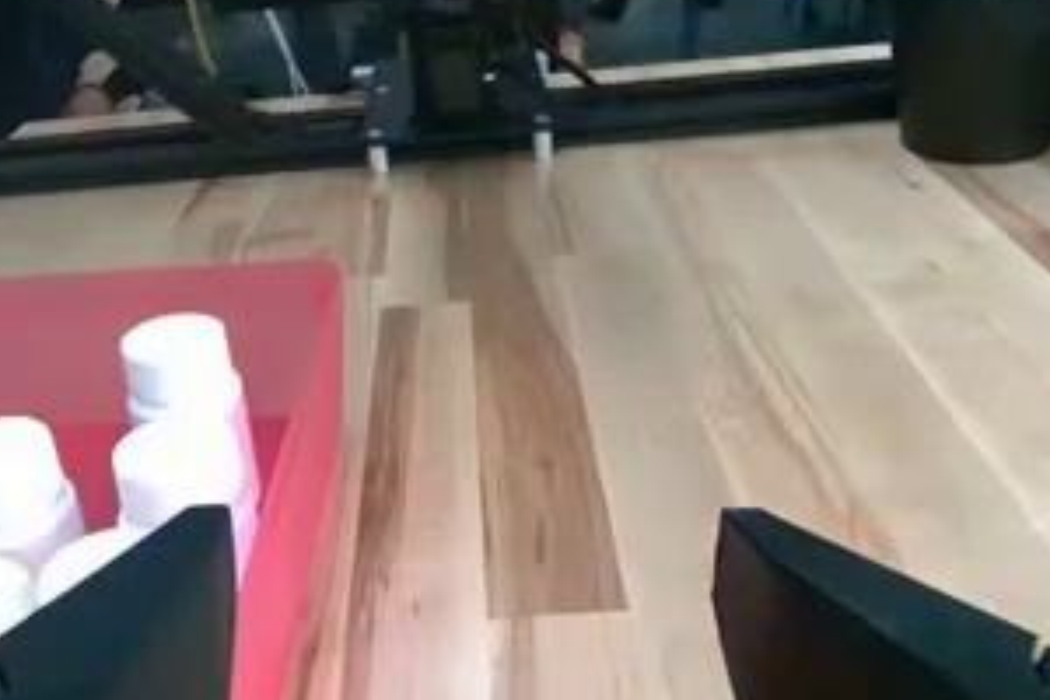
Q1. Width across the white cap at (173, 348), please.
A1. 3.3 cm wide.

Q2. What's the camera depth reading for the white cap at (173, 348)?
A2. Around 35.7 cm.

